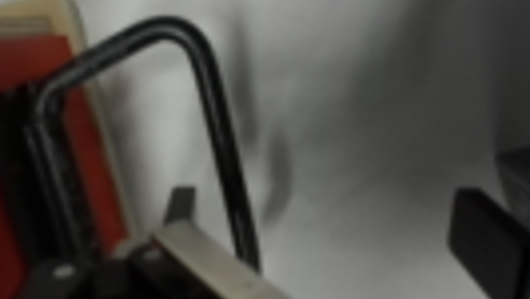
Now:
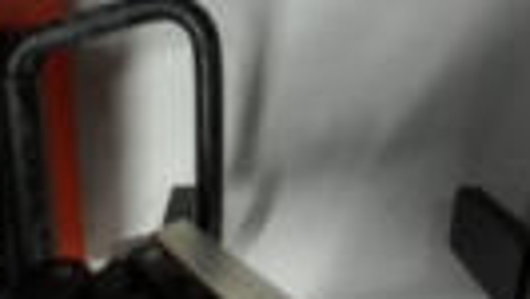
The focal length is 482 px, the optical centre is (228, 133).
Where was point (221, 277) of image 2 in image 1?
on the gripper
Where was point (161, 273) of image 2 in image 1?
on the gripper
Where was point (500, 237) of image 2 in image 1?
on the gripper
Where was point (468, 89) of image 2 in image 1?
out of view
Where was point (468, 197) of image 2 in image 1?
on the gripper
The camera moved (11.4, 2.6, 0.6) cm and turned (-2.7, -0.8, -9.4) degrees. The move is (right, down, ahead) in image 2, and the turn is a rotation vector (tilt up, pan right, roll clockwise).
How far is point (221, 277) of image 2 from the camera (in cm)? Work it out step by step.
Same point in image 1: it moves with the camera, so can't triangulate
Estimated depth ≈ 9.2 cm
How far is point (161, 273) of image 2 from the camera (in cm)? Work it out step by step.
Same point in image 1: it moves with the camera, so can't triangulate
Estimated depth ≈ 10.1 cm
